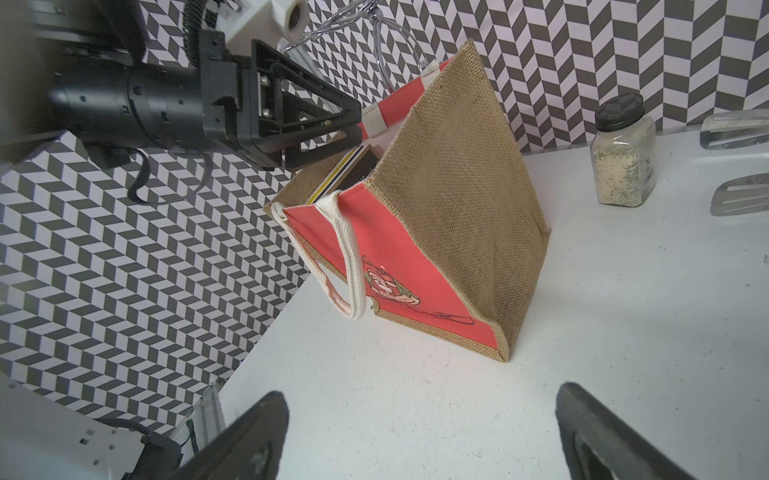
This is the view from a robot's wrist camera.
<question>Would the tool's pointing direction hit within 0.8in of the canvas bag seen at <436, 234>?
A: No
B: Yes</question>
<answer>A: No</answer>
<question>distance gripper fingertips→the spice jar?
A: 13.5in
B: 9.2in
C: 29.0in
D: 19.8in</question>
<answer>A: 13.5in</answer>
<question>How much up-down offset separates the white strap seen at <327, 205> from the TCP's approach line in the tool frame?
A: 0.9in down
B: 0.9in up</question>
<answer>B: 0.9in up</answer>
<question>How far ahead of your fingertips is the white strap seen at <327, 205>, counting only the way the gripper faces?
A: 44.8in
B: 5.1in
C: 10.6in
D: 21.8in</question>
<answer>B: 5.1in</answer>
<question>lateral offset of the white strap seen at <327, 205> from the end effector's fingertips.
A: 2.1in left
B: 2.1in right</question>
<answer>A: 2.1in left</answer>
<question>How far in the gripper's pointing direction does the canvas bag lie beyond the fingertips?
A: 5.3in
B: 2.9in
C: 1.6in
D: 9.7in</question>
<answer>A: 5.3in</answer>
